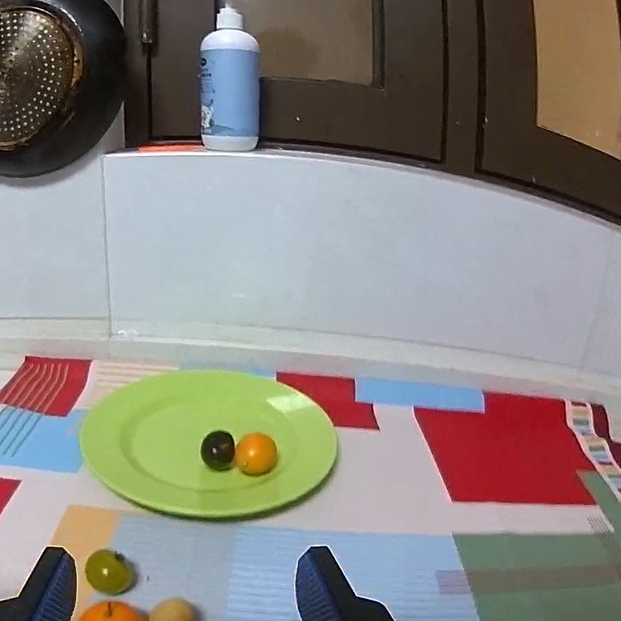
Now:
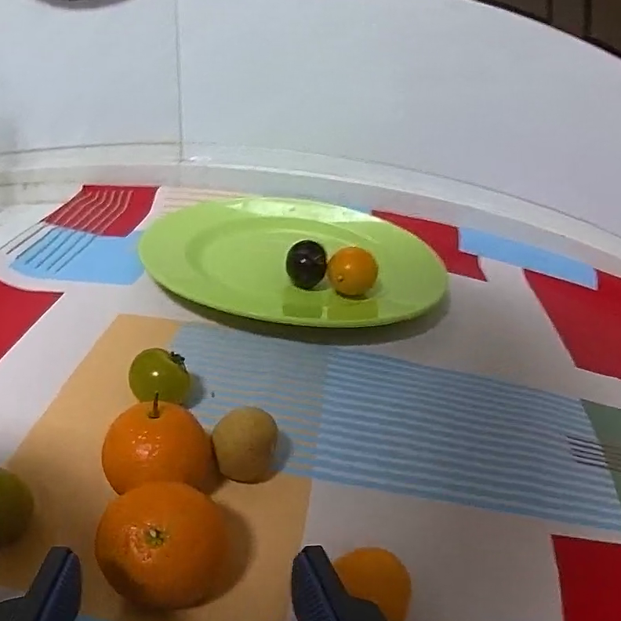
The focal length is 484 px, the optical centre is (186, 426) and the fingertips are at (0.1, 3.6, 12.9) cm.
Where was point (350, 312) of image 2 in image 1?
[254, 496]
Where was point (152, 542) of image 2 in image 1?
out of view
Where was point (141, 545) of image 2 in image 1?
out of view
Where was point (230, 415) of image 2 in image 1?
[161, 604]
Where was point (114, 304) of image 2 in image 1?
[64, 494]
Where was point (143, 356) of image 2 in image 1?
[94, 557]
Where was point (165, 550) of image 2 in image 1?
out of view
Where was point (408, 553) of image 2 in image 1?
out of view
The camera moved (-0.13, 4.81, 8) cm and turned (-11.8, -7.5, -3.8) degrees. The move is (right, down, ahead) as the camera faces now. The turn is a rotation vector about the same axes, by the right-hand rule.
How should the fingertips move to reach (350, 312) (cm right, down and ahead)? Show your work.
Match in image 1: (254, 496)
Lens distortion: too large to triangulate
Depth by eye: about 25.8 cm
Right of the camera: about 9.4 cm
Down from the camera: about -6.5 cm
From the fingertips = (right, down, depth) - fingertips = (9.4, -6.5, 25.8) - (0.1, 3.6, 12.9) = (9.3, -10.1, 12.9) cm
Is that point where the fingertips would close? no
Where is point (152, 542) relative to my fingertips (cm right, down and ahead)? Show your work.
Match in image 1: out of view, so can't triangulate
Depth by eye: about 13.4 cm
Right of the camera = (x - centre x) * depth / focal length = (152 - 186) * 13.4 / 484 = -0.9 cm
Down from the camera = (y - centre y) * depth / focal length = (542 - 426) * 13.4 / 484 = 3.2 cm
From the fingertips = (right, down, depth) - fingertips = (-0.9, 3.2, 13.4) - (0.1, 3.6, 12.9) = (-1.0, -0.4, 0.5) cm
Is that point where the fingertips would close? maybe
